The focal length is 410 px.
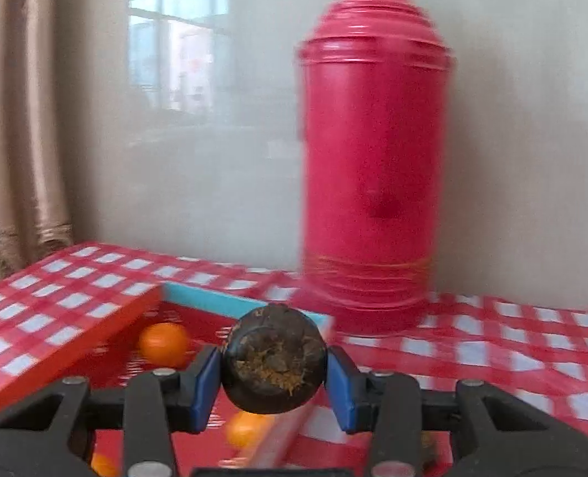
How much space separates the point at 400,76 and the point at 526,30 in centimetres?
25.0

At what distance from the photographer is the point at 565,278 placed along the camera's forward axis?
1.469 ft

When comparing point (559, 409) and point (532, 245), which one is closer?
point (559, 409)

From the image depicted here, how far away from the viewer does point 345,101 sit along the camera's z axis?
33.8 centimetres

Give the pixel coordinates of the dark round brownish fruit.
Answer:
[275, 358]

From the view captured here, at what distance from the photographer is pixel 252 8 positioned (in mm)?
486

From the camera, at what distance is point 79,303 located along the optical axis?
1.410ft

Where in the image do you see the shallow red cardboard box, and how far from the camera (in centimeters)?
(62, 353), 25.9 centimeters

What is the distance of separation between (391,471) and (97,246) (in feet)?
2.09

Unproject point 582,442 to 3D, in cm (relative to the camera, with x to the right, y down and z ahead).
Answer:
(5.4, 3.6, 5.5)

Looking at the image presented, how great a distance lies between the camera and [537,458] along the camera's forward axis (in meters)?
0.05

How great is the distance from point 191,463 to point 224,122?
1.433 ft

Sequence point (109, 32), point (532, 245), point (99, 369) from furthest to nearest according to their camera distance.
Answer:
1. point (109, 32)
2. point (532, 245)
3. point (99, 369)

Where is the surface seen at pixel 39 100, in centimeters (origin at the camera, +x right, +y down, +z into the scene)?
(-41.2, -23.2, 55.8)

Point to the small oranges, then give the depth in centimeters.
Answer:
(163, 342), 31.8 centimeters

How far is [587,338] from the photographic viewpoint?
0.37m

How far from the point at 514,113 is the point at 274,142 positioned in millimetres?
306

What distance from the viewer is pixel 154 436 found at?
0.210 ft

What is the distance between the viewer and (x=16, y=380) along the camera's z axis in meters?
0.22

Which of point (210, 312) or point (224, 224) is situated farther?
point (224, 224)
